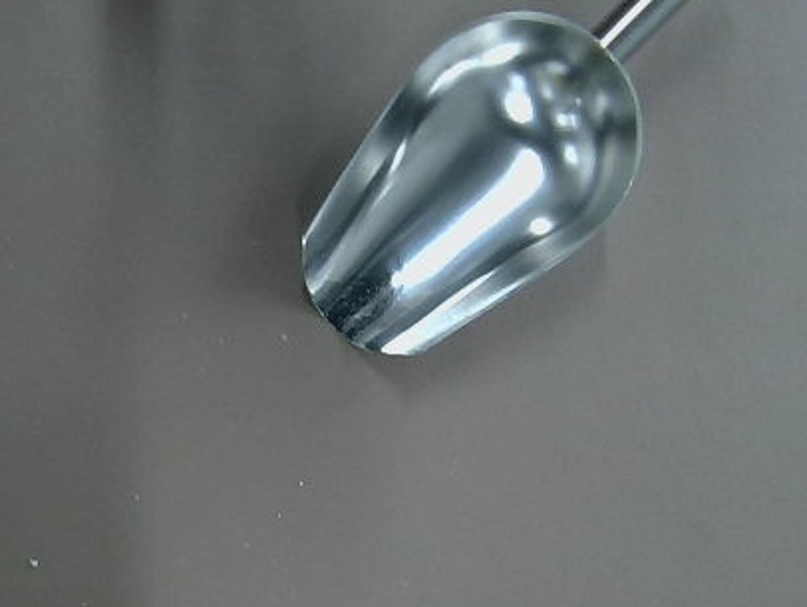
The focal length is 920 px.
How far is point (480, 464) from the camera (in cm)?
39.8
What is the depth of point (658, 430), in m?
0.401
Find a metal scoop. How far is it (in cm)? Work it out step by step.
Location: (499, 158)
Endpoints: (452, 40), (615, 203)
Size in pixels = √((615 − 452)² + (203 − 40)²) = 231 px
Actual size ≈ 9.3 cm
Depth = focal length × actual size / size in pixels = 920 × 9.3 / 231 = 37.0 cm
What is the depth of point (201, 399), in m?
0.396
